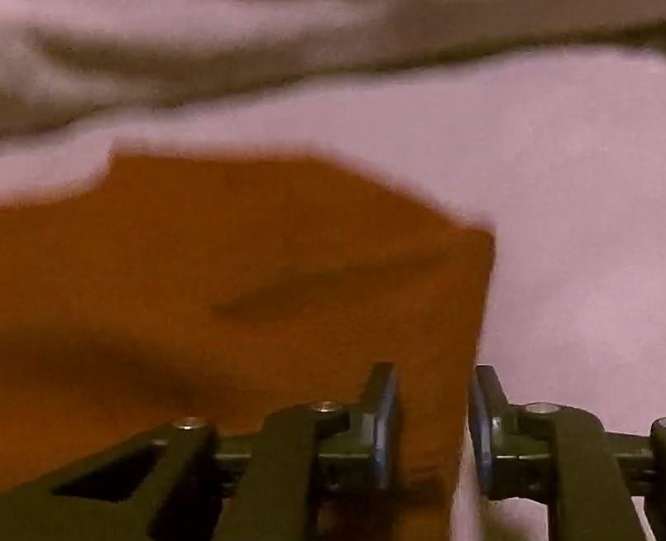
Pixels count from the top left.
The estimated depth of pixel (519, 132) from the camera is 28 centimeters.
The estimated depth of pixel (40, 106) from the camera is 35 centimeters.
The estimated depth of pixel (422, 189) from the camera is 26 centimeters.
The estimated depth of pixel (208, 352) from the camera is 19 centimeters.
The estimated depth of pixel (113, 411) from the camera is 19 centimeters.
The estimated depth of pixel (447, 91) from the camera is 32 centimeters.
